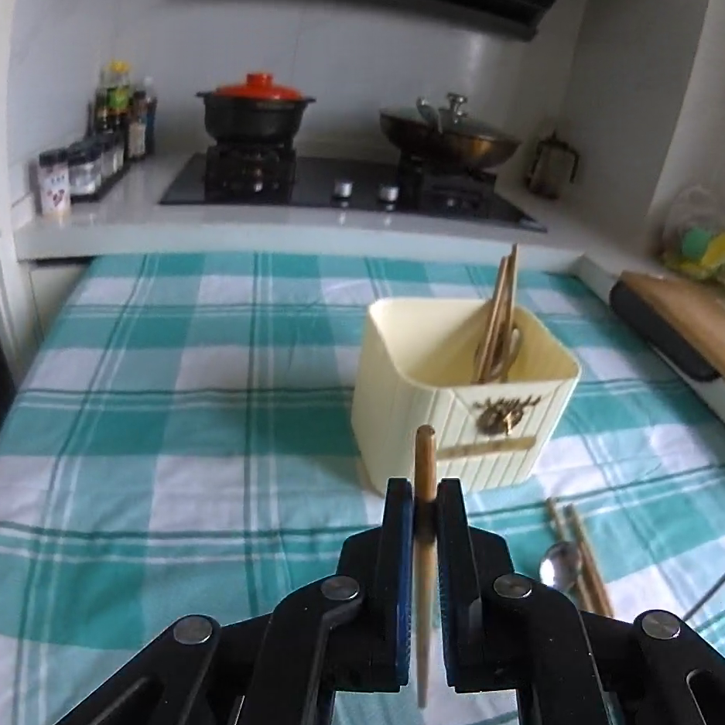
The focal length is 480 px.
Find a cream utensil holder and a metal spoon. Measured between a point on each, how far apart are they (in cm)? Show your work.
Cream utensil holder: at (416, 360), depth ≈ 45.0 cm
Metal spoon: at (562, 559), depth ≈ 34.9 cm
Gap across the image ≈ 19.9 cm
Depth gap = 45.0 − 34.9 = 10.1 cm
Straight-line distance = √(gap across the image² + depth gap²) = √(19.9² + 10.1²) = 22.3 cm
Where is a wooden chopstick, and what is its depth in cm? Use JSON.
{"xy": [425, 437], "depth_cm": 14.4}
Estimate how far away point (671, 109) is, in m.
0.853
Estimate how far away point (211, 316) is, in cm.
55.5
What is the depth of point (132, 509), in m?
0.319
